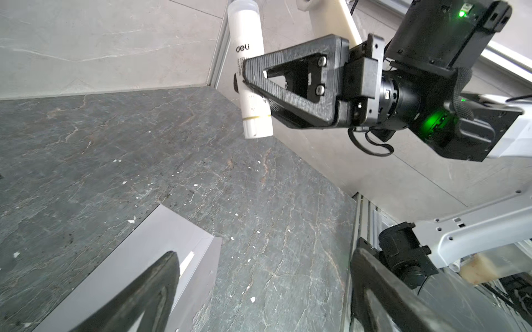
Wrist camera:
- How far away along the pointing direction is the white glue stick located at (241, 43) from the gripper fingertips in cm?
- About 10.6 centimetres
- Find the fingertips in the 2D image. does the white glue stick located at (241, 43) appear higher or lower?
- Higher
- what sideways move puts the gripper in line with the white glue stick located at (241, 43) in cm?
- Left: 1.7 centimetres
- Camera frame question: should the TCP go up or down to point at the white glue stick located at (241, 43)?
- Up
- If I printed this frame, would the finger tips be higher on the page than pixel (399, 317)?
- Yes
